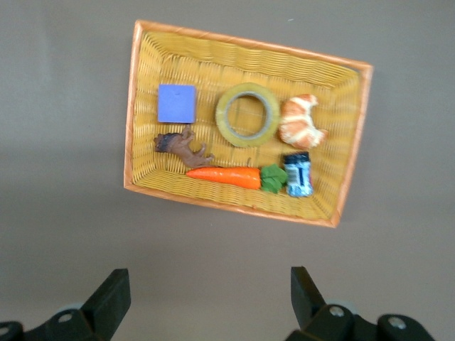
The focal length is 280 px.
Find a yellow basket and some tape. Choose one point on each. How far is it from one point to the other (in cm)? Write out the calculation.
Yellow basket: at (169, 55), depth ≈ 49.7 cm
Tape: at (245, 89), depth ≈ 47.4 cm
Difference across the image ≈ 15.3 cm
Depth difference = 49.7 - 47.4 = 2.3 cm
Distance = √(difference across the image² + depth difference²) = √(15.3² + 2.3²) = 15.5 cm
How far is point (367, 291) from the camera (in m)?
0.585
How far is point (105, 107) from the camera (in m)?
0.525
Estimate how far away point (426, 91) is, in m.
0.515
